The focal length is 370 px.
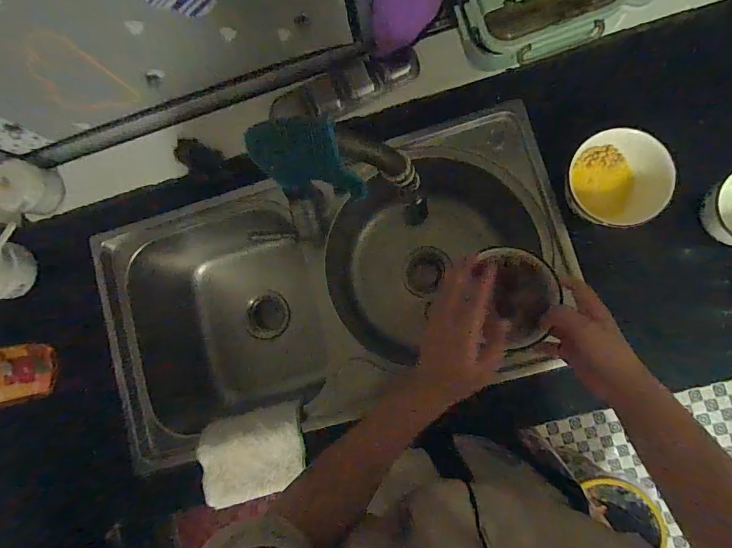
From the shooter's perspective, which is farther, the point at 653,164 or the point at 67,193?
the point at 67,193

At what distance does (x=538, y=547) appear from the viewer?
0.936 ft

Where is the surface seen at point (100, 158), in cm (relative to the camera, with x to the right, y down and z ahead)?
(-57.3, -24.9, 79.8)

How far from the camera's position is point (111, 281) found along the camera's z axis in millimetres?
665

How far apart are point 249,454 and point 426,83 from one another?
68.3 centimetres

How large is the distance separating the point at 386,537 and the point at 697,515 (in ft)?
0.856

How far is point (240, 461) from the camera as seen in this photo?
0.598m

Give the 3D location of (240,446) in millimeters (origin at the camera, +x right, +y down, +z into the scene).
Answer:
(-203, 280, 598)

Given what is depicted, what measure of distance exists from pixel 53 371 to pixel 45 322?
102mm

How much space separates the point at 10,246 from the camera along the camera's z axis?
61.5 centimetres

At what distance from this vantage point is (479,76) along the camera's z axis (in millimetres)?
613

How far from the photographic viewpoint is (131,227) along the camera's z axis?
0.663 metres

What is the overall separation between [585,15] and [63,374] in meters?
1.092

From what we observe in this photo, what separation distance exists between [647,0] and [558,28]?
7.38 inches

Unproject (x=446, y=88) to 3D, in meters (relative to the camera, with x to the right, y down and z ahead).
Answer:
(0.137, -0.319, 0.634)

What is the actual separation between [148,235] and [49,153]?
0.772ft

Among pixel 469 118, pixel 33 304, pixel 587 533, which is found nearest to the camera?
pixel 587 533

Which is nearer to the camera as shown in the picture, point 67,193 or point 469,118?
point 469,118

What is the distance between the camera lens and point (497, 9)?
0.541 m

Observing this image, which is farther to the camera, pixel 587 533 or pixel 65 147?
pixel 65 147

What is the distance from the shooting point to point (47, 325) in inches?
28.36

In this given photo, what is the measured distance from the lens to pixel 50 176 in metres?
0.694

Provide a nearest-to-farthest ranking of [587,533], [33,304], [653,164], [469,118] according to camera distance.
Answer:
[587,533], [653,164], [469,118], [33,304]
